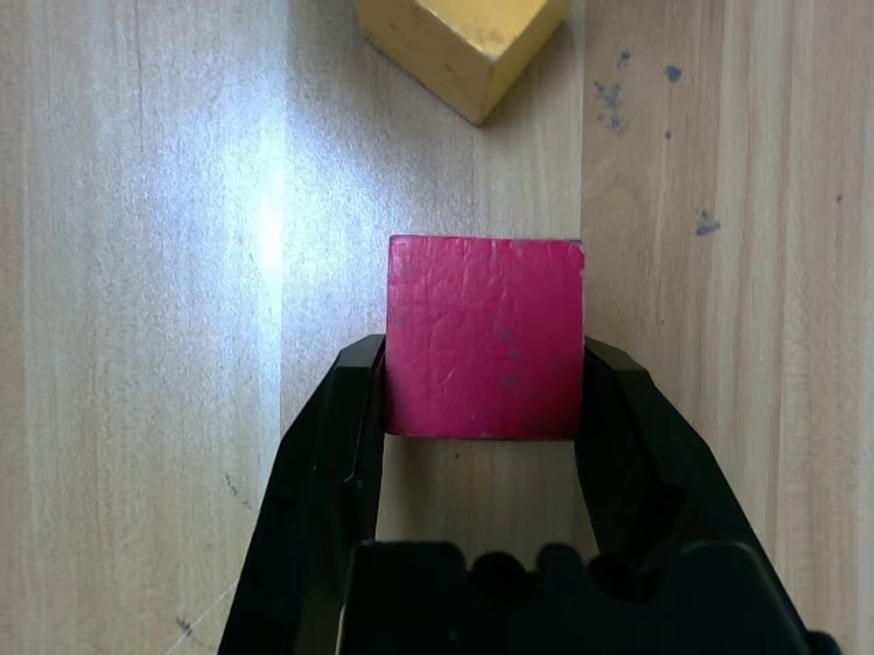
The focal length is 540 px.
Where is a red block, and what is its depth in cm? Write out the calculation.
Location: (484, 336)
Opposite edges: (481, 439), (488, 238)
Apparent size = sqrt((488 - 481)^2 + (439 - 238)^2) = 201 px
True size: about 4.3 cm
Distance from the camera = focal length * true size / apparent size = 540 * 4.3 / 201 = 11.6 cm
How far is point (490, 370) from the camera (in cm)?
11.3
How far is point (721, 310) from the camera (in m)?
0.150
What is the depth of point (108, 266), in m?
0.144
